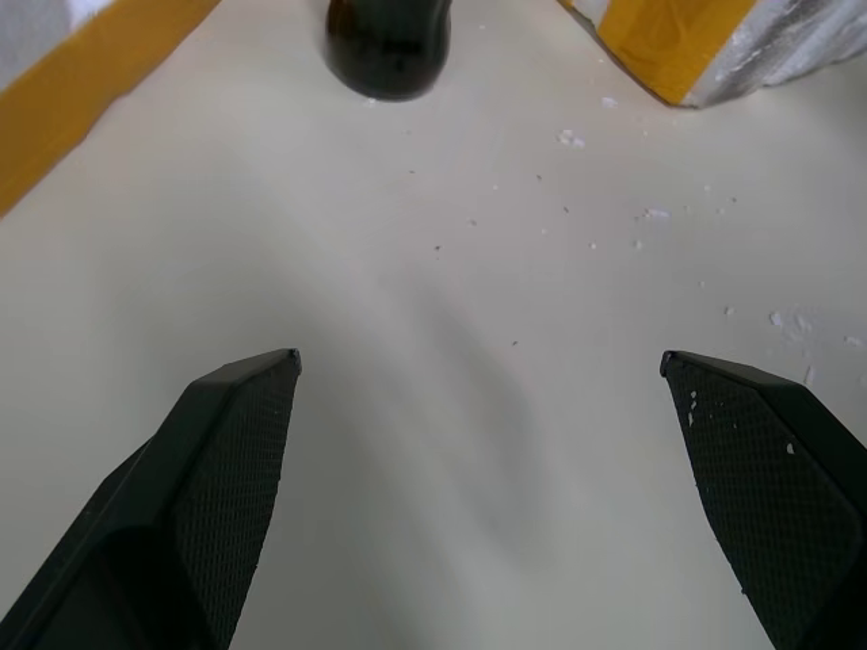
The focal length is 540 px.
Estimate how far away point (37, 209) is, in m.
0.18
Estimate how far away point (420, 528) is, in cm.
15.8
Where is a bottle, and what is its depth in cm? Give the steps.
Position in the image: (386, 44)
Opposite edges: (328, 50), (447, 50)
Size in pixels = 447 - 328 = 119 px
Real size: about 5.3 cm
Depth = focal length * real size / size in pixels = 540 * 5.3 / 119 = 24.1 cm
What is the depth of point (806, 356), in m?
0.23
